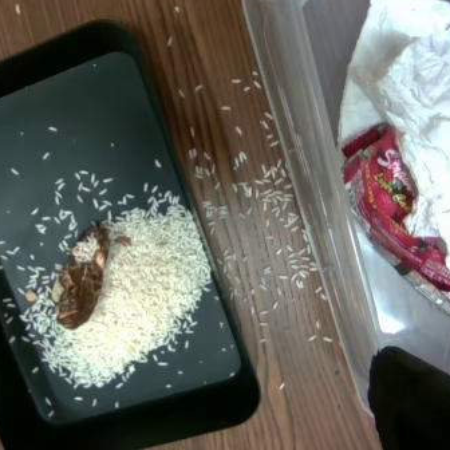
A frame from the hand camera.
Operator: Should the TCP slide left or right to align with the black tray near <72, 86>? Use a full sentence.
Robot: Relative to the end effector, the black tray near <72, 86> falls on the left.
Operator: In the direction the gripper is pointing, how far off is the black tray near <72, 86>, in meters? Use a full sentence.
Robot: The forward offset of the black tray near <72, 86> from the gripper's fingertips along the gripper's pointing direction is 0.236 meters.
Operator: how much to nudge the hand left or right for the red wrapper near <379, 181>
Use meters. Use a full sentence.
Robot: Lining my fingers up with the red wrapper near <379, 181> takes a sideways move of 0.132 meters right.
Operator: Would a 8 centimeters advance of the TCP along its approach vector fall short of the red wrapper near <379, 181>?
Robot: yes
